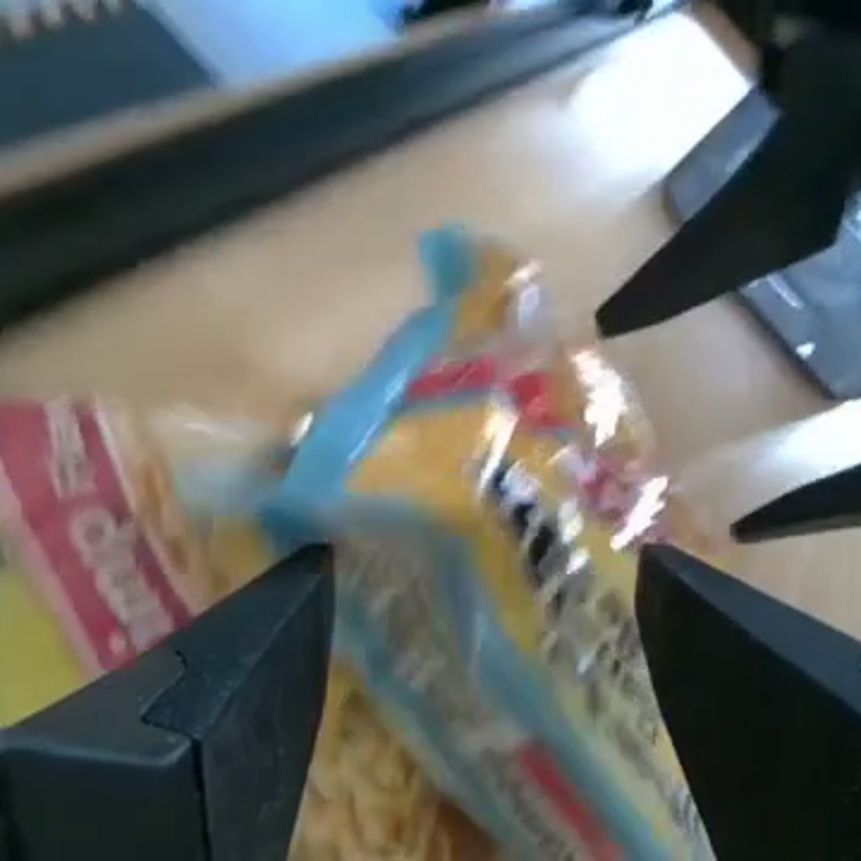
In the eye-in-hand camera, how far vertically is the pale blue-orange Maruchan packet located at x=477, y=486 from the gripper's approach line (centimeters)?
up by 1.0

